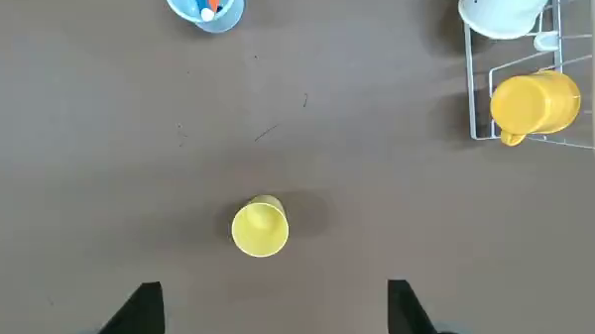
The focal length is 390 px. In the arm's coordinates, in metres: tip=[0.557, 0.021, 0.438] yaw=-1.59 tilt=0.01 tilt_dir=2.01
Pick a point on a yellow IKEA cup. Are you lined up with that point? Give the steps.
Yellow IKEA cup: at (539, 102)
Going straight down, the gripper lands at: (298, 150)
Error right in the image ≈ 0.263 m
Error up in the image ≈ 0.071 m
Image right, in the arm's axes = (cos(yaw), sin(yaw)) = (cos(-1.59), sin(-1.59)) = (-0.019, -1.000)
Image up, in the arm's axes = (-sin(yaw), cos(yaw)) = (1.000, -0.019)
Move = error right × image right + error up × image up = 0.263 × (-0.019, -1.000) + 0.071 × (1.000, -0.019) = (0.066, -0.264) m
New position = tip + move = (0.557, 0.021) + (0.066, -0.264) = (0.623, -0.243) m
Distance to move = √(0.066² + (-0.264)²) = 0.272 m
Lined up (within 0.02 m)? 0.272 ≥ 0.02, so no
